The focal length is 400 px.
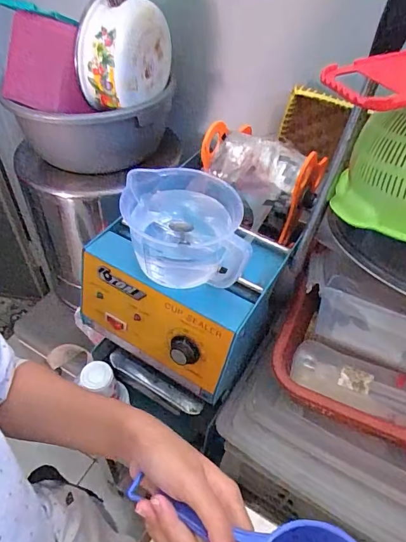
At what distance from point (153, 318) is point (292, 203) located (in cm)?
24.4

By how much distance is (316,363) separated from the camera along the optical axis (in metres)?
0.47

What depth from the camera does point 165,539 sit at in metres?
0.27

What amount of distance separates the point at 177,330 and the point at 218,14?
0.44 metres

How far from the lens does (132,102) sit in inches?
23.78

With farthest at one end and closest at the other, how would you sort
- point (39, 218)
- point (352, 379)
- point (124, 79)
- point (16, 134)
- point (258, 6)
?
1. point (16, 134)
2. point (39, 218)
3. point (124, 79)
4. point (258, 6)
5. point (352, 379)

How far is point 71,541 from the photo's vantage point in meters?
0.39

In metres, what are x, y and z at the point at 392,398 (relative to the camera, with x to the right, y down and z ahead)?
(0.208, 0.140, 0.436)

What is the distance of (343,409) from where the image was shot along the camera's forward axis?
1.382 ft

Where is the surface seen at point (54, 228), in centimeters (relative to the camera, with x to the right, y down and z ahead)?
(-29.5, -8.5, 79.0)

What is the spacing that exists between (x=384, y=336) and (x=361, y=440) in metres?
0.13

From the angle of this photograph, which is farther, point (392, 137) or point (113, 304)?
point (113, 304)

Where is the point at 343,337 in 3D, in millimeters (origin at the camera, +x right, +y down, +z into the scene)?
(165, 79, 466)

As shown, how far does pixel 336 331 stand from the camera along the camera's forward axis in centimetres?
46.8

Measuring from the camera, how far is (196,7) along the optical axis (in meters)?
0.56

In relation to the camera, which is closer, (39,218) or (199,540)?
(199,540)

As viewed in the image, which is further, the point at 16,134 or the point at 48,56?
the point at 16,134

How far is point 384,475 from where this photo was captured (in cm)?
45.1

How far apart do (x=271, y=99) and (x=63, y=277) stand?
1.965 feet

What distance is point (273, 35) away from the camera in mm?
593

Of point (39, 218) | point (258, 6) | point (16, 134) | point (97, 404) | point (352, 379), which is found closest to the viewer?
point (97, 404)

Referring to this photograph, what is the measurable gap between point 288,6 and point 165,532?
561 mm

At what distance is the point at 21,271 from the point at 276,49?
3.645ft
